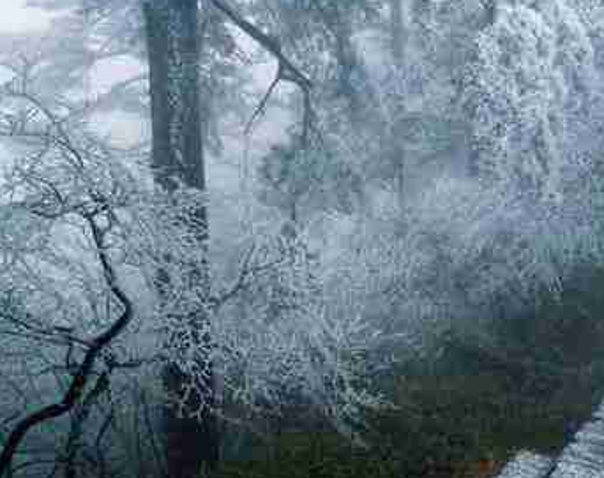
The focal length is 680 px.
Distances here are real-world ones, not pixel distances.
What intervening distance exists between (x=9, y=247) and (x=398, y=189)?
6530 mm

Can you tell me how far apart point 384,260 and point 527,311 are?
265 cm

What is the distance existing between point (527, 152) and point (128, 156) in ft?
13.3

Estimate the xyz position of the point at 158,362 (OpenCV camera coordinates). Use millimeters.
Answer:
(-956, 831, 4665)

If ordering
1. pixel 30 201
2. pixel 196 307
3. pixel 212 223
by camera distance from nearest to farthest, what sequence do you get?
pixel 30 201 < pixel 196 307 < pixel 212 223

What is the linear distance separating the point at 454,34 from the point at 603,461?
14.8 ft

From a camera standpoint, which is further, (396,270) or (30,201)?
(396,270)

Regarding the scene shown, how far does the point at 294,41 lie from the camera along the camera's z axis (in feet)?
26.0

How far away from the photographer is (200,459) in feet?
19.0

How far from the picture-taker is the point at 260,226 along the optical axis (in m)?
6.00

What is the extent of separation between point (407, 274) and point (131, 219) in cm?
456

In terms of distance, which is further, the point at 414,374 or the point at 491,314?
the point at 491,314

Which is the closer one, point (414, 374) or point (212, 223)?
point (414, 374)

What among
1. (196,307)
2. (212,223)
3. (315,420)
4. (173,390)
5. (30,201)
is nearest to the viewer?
(30,201)

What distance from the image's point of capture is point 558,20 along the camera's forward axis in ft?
21.3

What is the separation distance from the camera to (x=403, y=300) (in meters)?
8.57

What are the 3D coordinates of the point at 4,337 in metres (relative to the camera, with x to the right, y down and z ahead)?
(-1.94, 0.65, 4.66)

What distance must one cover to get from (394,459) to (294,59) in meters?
5.08

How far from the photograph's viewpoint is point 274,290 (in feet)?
18.0

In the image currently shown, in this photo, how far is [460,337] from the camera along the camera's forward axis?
8606mm

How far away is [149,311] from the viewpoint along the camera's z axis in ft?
18.3

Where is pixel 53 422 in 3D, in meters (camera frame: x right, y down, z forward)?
(-2.68, 2.00, 7.68)

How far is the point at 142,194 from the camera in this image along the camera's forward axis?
4.34 meters
